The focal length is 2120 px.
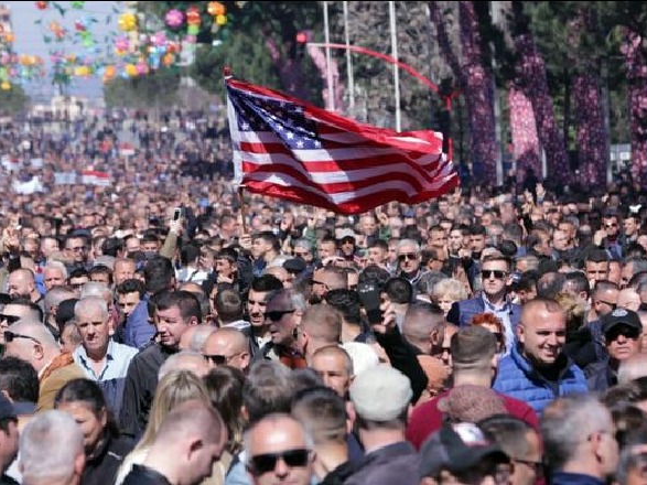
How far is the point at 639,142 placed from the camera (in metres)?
38.3

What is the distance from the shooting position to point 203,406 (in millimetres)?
7250

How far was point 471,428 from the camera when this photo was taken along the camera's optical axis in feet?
22.7

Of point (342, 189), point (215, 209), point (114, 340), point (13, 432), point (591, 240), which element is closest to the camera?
point (13, 432)

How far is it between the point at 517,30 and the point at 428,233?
24.1m

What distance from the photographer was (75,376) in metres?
10.00

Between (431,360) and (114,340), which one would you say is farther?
(114,340)

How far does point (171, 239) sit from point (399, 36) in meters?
49.6

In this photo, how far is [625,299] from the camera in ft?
40.2

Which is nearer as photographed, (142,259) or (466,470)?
(466,470)

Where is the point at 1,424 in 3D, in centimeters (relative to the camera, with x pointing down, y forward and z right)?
(68, 791, -120)

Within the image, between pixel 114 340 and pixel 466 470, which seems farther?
pixel 114 340

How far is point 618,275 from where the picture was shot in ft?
49.1

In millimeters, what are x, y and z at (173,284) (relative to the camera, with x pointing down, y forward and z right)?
(295, 14765, -1043)

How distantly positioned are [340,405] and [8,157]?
237 ft

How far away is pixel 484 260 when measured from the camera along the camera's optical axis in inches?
522

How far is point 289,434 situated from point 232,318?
4908mm

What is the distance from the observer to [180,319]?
36.8 feet

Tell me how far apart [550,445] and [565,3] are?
31558 mm

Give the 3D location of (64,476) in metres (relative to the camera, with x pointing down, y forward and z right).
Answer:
(0.80, 7.26, -0.89)

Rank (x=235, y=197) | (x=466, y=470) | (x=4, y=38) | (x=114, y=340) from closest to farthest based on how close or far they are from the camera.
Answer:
(x=466, y=470) → (x=114, y=340) → (x=235, y=197) → (x=4, y=38)

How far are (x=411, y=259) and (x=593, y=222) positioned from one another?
614 cm

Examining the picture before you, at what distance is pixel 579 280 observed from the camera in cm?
1307
